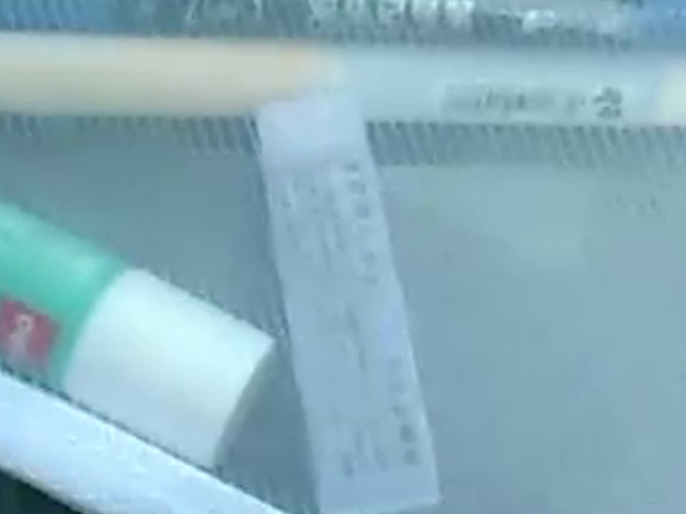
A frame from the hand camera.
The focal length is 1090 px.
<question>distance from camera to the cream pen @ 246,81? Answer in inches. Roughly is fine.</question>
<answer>7</answer>
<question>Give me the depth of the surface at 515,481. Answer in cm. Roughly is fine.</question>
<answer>16</answer>
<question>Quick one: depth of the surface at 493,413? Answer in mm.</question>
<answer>160</answer>
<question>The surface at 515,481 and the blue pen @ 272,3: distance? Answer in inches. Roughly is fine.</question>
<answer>3</answer>
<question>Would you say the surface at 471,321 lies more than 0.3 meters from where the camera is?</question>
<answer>nope</answer>
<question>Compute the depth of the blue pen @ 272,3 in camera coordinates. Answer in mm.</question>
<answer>182</answer>
